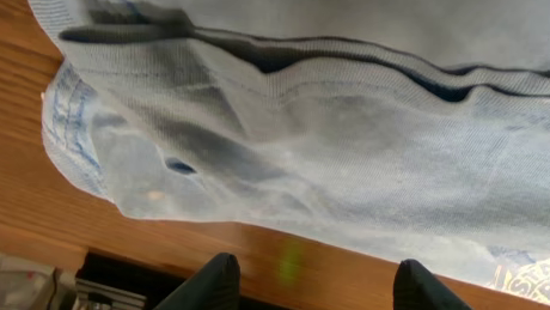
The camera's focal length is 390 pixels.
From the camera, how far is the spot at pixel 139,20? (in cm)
12.0 centimetres from the camera.
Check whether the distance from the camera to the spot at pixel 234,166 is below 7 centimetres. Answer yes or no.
no
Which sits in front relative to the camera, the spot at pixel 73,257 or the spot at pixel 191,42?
the spot at pixel 191,42
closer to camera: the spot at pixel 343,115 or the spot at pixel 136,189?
The closer one is the spot at pixel 343,115.
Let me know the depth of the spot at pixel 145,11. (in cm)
The camera is 11.9 centimetres from the spot at pixel 145,11.
